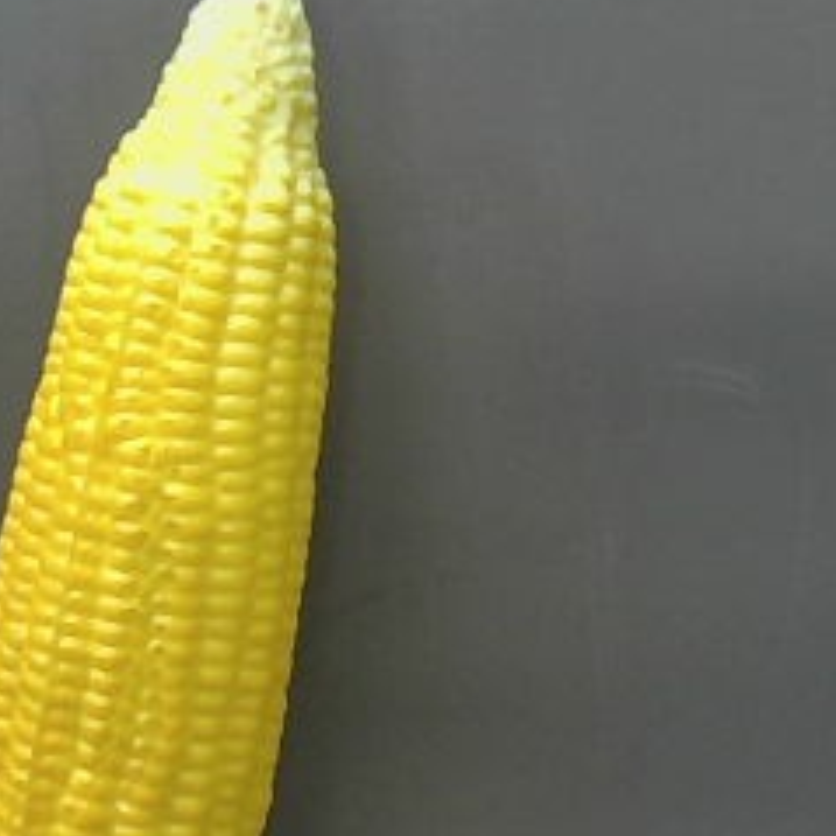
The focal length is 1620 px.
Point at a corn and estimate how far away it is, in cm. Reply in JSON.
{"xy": [138, 617], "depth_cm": 25.3}
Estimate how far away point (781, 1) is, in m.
0.282
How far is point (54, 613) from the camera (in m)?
0.256
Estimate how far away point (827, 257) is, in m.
0.291
